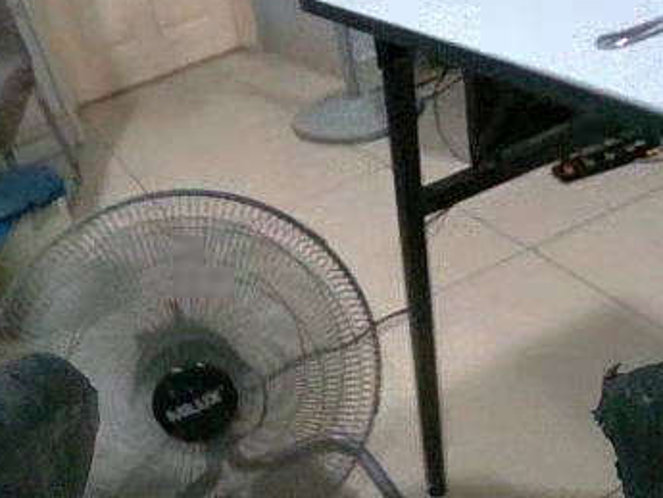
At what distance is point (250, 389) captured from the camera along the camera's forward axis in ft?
2.860

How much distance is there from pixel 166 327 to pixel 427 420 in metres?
0.358

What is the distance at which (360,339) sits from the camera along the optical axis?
3.013 ft

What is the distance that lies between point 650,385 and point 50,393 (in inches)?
2.61

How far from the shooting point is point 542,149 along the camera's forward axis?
860 millimetres

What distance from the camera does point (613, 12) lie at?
0.549m

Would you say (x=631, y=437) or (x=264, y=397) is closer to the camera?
(x=631, y=437)

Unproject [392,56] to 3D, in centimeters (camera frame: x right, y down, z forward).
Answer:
(5.5, -17.4, 74.0)

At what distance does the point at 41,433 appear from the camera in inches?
2.99

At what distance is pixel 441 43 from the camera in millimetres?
571

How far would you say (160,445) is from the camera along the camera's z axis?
846 mm

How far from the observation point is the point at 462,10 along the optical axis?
621mm

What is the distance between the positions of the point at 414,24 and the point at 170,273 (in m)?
0.387

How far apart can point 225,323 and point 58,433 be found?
2.592 feet

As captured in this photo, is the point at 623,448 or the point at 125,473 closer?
the point at 623,448

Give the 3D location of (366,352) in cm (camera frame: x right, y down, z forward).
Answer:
(4.0, 12.5, 92.9)

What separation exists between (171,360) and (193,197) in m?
0.179

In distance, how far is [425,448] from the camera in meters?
1.016

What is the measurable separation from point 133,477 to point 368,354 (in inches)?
12.04

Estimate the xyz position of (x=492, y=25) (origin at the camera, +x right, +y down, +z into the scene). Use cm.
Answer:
(11.3, -15.5, 57.2)

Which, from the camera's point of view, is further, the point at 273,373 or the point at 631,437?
the point at 273,373
